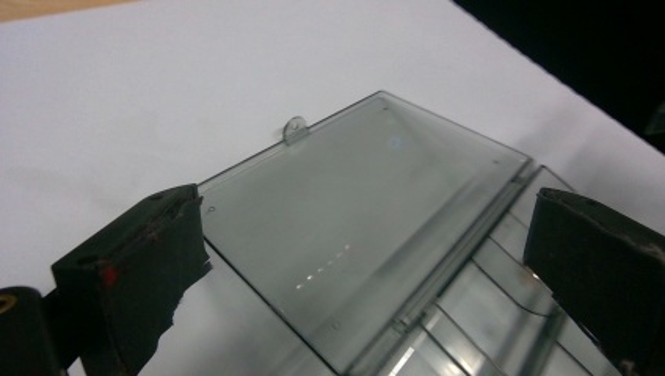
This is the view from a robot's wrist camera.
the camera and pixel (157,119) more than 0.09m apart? Yep.
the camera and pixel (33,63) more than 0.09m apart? Yep.
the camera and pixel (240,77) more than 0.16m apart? Yep.
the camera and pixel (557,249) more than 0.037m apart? Yep.
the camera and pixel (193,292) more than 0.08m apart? Yep.
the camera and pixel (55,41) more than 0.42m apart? Nope.
